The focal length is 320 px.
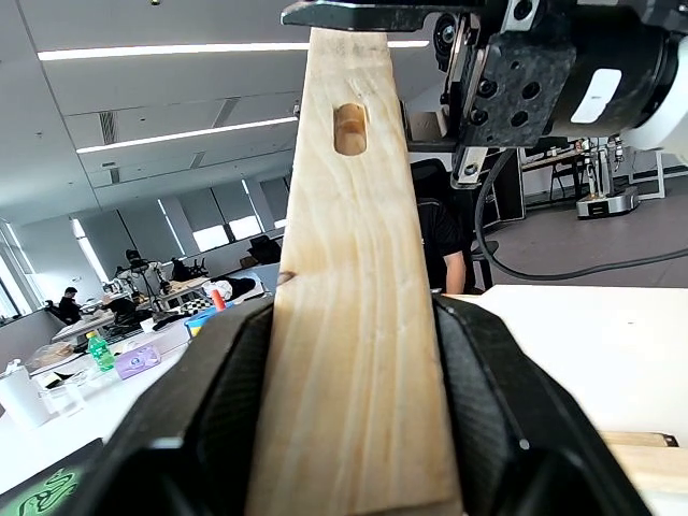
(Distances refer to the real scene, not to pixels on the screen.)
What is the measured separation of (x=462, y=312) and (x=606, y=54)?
12.5 cm

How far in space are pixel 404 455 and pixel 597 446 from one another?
0.104ft

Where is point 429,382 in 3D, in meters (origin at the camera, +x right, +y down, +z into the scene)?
(0.017, 0.022, 0.070)

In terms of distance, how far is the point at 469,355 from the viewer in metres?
0.064

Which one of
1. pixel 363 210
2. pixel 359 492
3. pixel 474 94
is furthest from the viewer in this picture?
pixel 474 94

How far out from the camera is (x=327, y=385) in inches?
2.81

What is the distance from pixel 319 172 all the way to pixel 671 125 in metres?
0.152

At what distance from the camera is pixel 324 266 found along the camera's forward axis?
3.46 inches

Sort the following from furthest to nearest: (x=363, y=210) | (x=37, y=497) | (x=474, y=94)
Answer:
(x=37, y=497), (x=474, y=94), (x=363, y=210)

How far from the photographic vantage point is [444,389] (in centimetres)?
7.1

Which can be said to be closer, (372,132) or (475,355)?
(475,355)

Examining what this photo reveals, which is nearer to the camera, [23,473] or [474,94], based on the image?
[474,94]

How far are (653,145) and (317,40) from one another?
6.54 inches

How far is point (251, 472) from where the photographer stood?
6.4 centimetres

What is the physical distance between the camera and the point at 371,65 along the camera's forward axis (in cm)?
12.9

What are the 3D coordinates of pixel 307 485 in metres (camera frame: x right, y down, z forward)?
(-0.008, 0.039, 0.062)

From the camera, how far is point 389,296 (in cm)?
8.2

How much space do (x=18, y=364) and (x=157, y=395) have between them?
1269 millimetres

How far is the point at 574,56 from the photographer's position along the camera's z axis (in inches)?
4.49

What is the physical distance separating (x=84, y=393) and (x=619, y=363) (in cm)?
135.6

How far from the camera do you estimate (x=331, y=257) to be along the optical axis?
0.089m

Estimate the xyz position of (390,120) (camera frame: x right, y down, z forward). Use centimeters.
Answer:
(1.4, -5.7, 11.5)

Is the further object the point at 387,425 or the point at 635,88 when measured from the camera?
the point at 635,88
